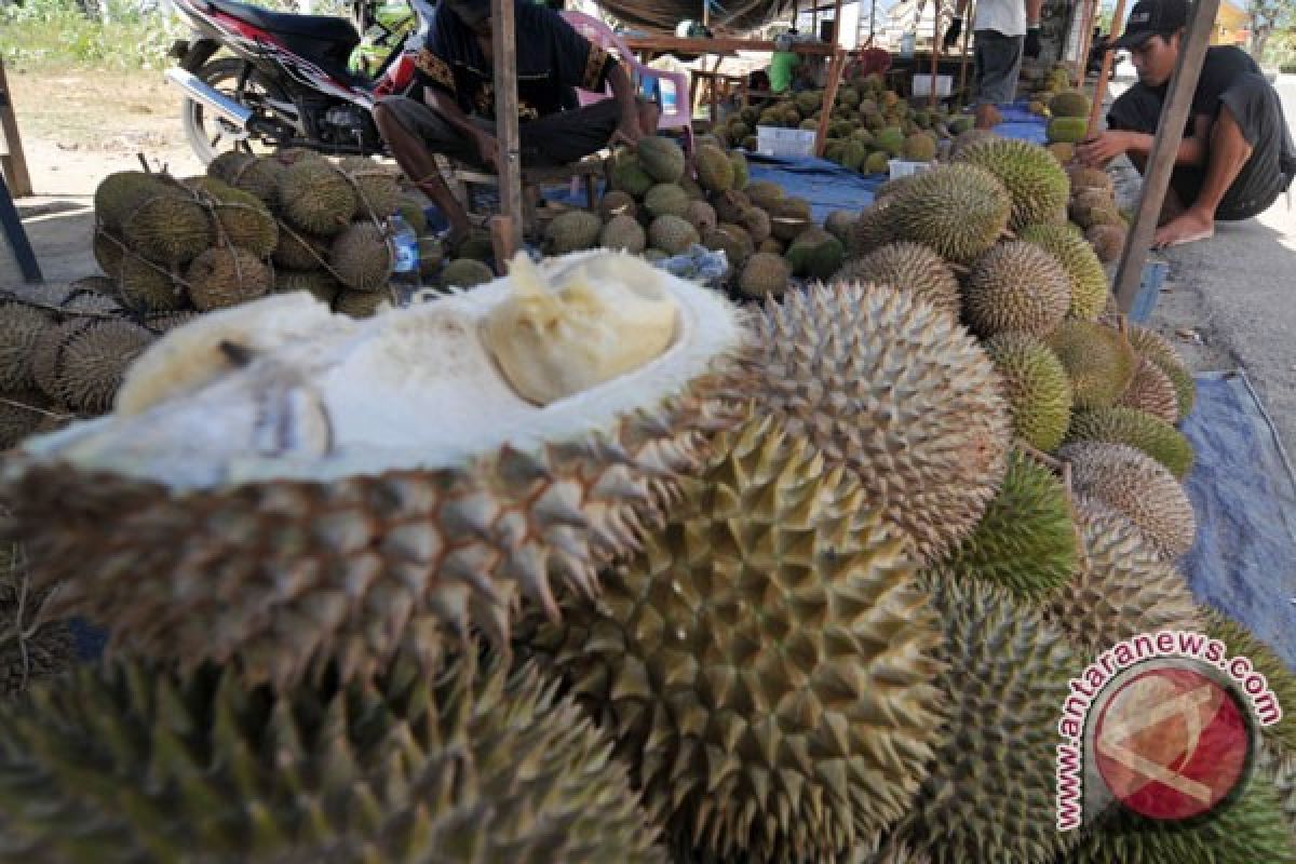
Edge to edge, the plastic water bottle spans 0.05 m.
The distance from the camera to the plastic water bottle is 2.08 m.
